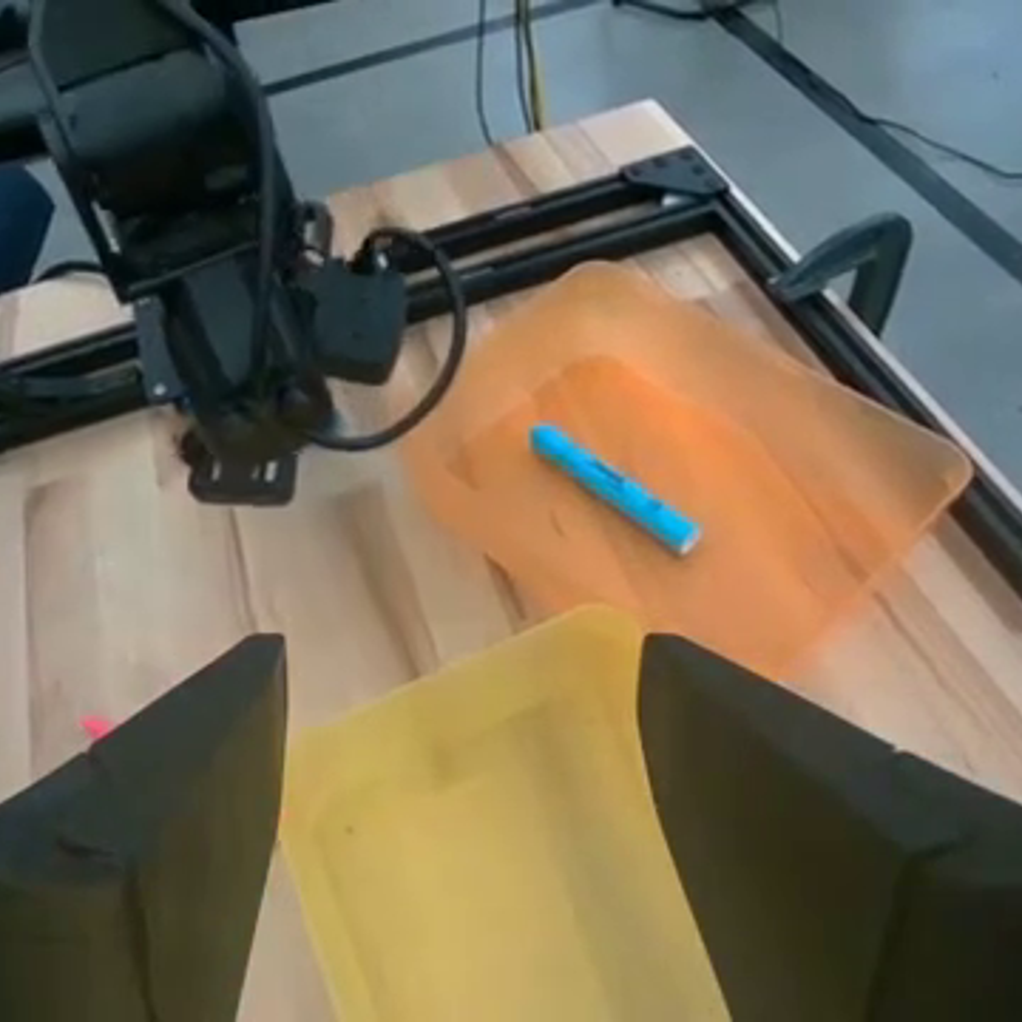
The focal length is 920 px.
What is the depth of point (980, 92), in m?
2.099
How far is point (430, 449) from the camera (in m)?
0.584
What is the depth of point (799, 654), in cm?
46.9
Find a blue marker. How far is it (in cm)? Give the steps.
Position in the image: (603, 481)
Endpoints: (531, 430), (691, 543)
Apparent size = √((691 - 531)² + (543 - 430)²) = 196 px
Real size ≈ 12.0 cm
Depth = focal length · real size / apparent size = 920 · 12.0 / 196 = 56.3 cm
